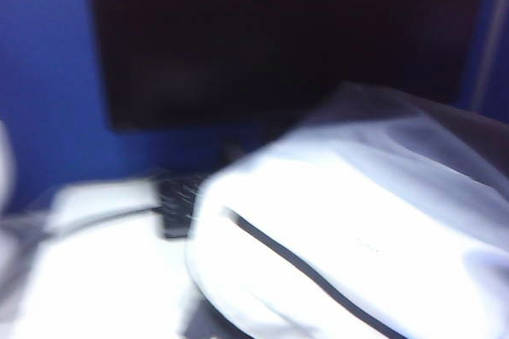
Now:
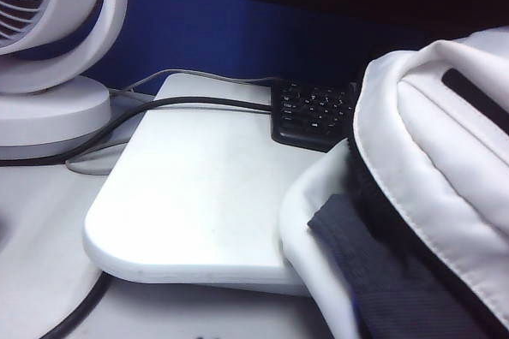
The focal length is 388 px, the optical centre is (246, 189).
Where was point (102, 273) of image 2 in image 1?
out of view
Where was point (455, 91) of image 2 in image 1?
[241, 225]
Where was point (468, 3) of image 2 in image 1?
[281, 97]
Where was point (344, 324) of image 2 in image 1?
out of view
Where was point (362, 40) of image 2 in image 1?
[218, 128]
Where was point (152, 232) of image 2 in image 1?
out of view
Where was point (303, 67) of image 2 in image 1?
[177, 157]
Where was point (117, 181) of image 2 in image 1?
[24, 330]
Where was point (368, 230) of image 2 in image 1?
[217, 326]
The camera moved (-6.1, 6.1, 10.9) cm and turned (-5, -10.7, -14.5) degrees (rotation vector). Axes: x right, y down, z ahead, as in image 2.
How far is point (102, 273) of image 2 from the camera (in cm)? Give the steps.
In image 1: out of view, so can't triangulate
Depth by eye ~ 29.9 cm
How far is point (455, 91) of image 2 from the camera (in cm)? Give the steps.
In image 1: (241, 225)
Lens distortion: small
With the camera's turn undone = (241, 225) rotated by (5, 10.7, 14.5) degrees = (309, 198)
Disparity in x = 309 - 455 = -146 px
Pixels from centre = 309 - 246 = 63 px
Depth = (focal length * move right - pixels from centre * move ahead) / disparity = (388 * (-6.1) - 63 * 10.9) / (-146) = (-2366.8 - 686.7) / (-146) = -3053.5 / (-146) = 20.9 cm
